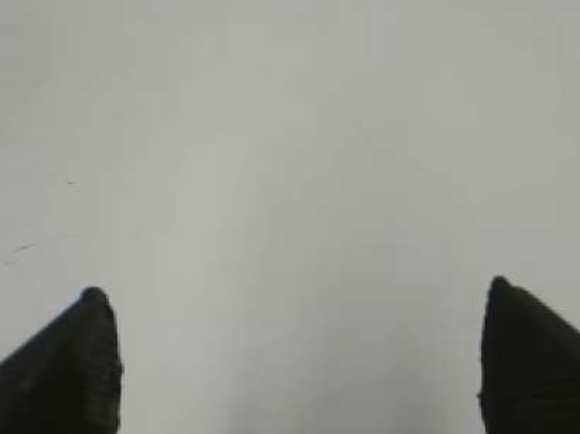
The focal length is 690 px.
Question: Seen from the camera, which is farther off, pixel column 106, row 412 or pixel column 340, row 233?
Answer: Pixel column 340, row 233.

Question: checking depth order, pixel column 150, row 297 or pixel column 545, row 98 nearer the camera?
Answer: Pixel column 150, row 297.

Question: Depth estimate for pixel column 374, row 320, please. Answer in mm.
Answer: 380 millimeters.

Question: What's the length of the vector from pixel column 374, row 320 to pixel column 150, row 297 in mm?
Answer: 122 millimeters.

Question: Depth estimate for pixel column 235, row 290, please. Answer in mm.
Answer: 384 millimeters.

Question: What's the depth to pixel column 350, row 215 in mm?
Answer: 414 millimeters.

Question: Report the point-to-point distance between pixel column 350, row 215 and pixel column 106, row 412. Answer in mm.
Answer: 309 millimeters.

Question: What's the straight distance from pixel column 545, row 98 over to pixel column 340, row 233 in mm?
Answer: 185 millimeters.

